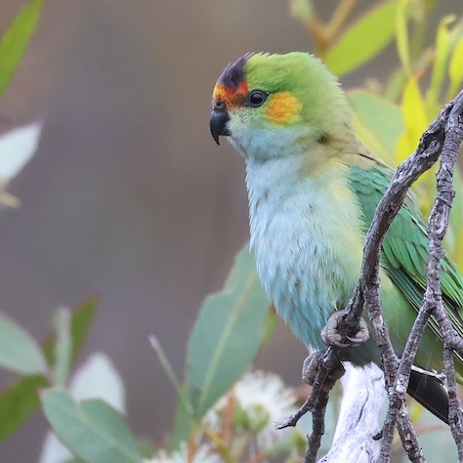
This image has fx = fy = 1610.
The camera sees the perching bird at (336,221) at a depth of 53 cm.
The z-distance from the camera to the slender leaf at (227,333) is 54 cm.
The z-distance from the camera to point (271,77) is 57 cm.
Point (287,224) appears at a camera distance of 54 cm.
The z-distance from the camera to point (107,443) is 53 cm.
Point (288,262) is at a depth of 53 cm.
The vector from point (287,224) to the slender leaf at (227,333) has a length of 4 cm.
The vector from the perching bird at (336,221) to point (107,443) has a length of 10 cm.
